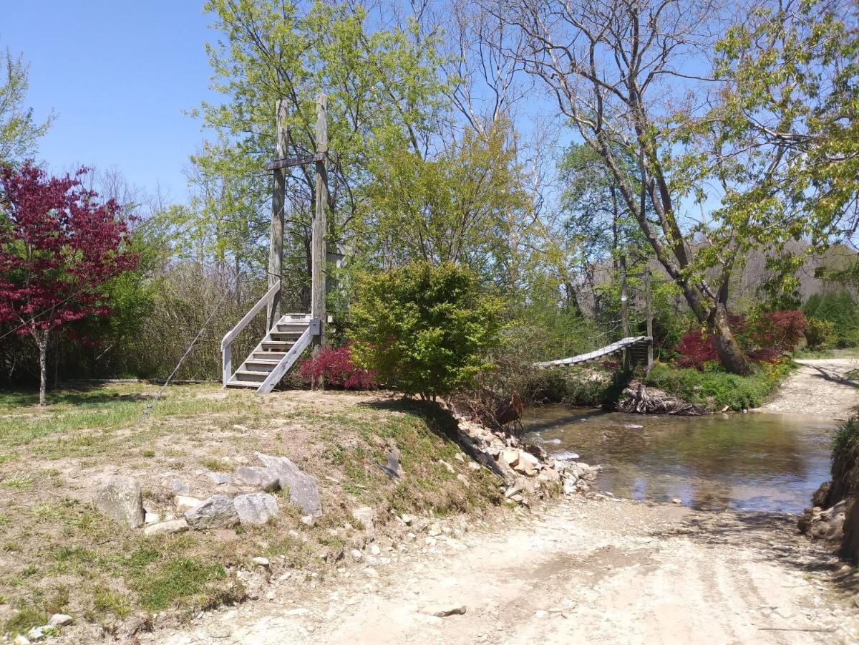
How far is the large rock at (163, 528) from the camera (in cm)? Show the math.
Opposite edges: (143, 532), (188, 524)
True size ≈ 35.8 cm
Size in the image = sqrt((188 - 143)^2 + (532 - 524)^2) = 46 px
Focal length ≈ 640 px
Distance = focal length * true size / size in the image = 640 * 35.8 / 46 = 498.1 cm
